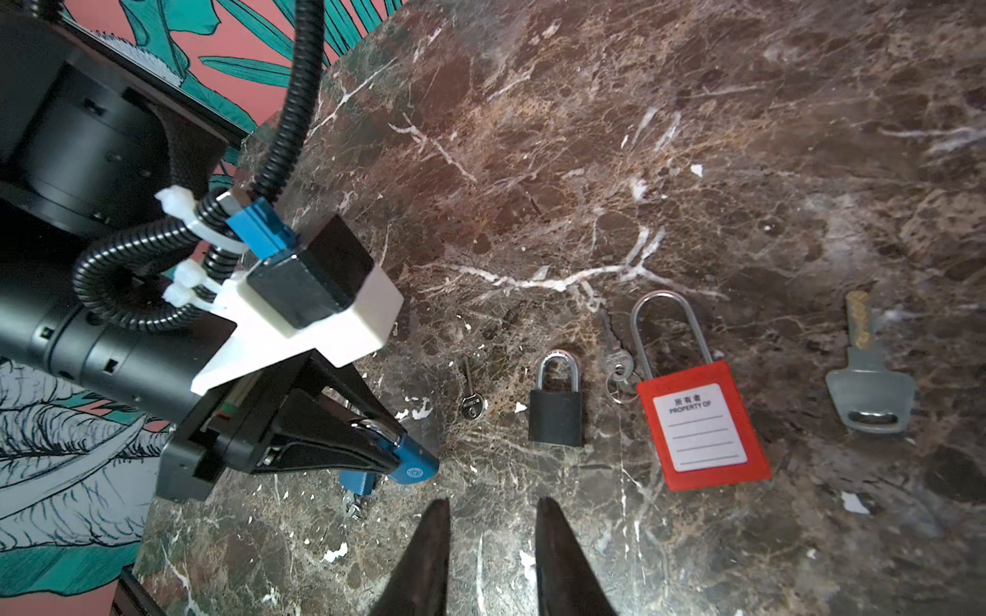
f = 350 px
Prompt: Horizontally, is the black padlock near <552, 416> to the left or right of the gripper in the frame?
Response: Right

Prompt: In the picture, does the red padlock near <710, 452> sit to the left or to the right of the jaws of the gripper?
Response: Right

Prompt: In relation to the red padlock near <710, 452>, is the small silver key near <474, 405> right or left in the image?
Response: Left

